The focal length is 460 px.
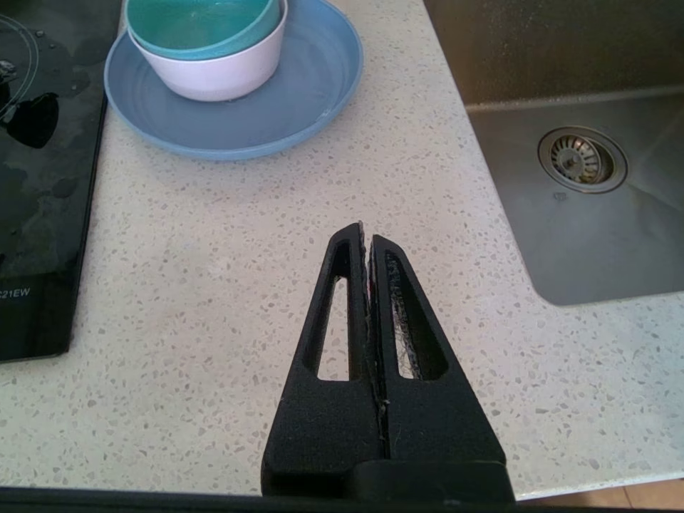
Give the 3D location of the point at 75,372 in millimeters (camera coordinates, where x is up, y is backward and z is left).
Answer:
(-70, -268, 161)

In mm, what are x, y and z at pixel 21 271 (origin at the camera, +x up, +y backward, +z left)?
(-10, -295, 214)

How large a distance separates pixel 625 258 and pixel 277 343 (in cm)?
48.0

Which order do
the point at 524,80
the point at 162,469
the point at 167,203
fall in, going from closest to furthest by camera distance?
1. the point at 162,469
2. the point at 167,203
3. the point at 524,80

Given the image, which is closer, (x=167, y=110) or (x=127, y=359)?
(x=127, y=359)

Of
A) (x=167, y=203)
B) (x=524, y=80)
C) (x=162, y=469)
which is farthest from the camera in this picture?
(x=524, y=80)

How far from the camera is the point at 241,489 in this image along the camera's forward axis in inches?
9.50

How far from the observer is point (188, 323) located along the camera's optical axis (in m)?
0.286

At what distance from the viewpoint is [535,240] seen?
0.579 m

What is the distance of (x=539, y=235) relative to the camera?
0.583 m

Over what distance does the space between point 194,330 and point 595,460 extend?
24.1cm

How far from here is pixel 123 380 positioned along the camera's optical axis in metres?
0.267

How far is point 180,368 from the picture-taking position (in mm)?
272

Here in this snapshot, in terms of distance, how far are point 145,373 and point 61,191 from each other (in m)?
0.158

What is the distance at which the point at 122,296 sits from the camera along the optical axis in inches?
11.56

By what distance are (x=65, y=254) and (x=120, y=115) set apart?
0.108 meters

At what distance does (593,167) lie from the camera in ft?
2.097

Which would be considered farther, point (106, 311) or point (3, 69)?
point (3, 69)

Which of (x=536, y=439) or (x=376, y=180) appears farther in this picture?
(x=376, y=180)

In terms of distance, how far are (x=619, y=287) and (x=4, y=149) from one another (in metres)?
0.632

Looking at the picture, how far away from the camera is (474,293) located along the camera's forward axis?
0.992ft

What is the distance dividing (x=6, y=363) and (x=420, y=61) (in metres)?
0.391

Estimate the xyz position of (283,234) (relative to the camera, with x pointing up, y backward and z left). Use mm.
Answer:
(15, -319, 40)
